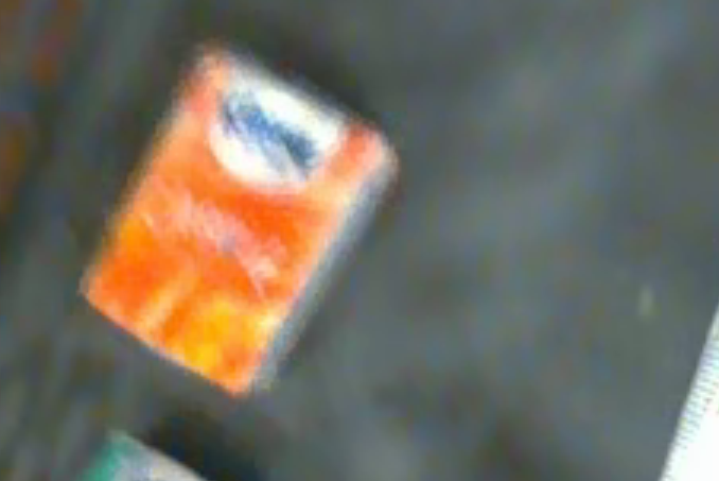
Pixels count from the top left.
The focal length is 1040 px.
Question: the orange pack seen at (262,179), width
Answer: I'd say 2.1 inches.

